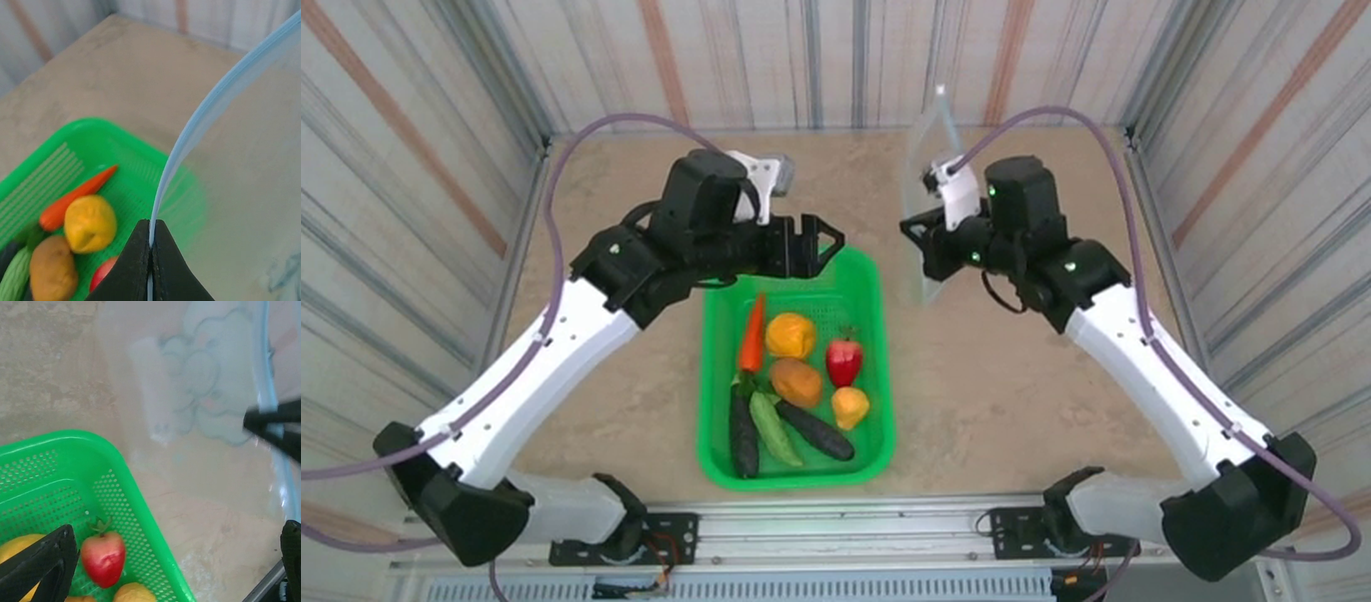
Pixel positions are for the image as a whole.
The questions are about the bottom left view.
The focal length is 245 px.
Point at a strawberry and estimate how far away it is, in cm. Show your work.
Position in the image: (103, 557)
Edges: (81, 548), (124, 559)
Size in the image = √((124 − 81)² + (559 − 548)²) = 44 px
True size ≈ 5.9 cm
Distance from the camera = focal length × true size ÷ size in the image = 245 × 5.9 ÷ 44 = 32.9 cm
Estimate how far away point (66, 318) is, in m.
0.474
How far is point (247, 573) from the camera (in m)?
0.470
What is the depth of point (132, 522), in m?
0.323
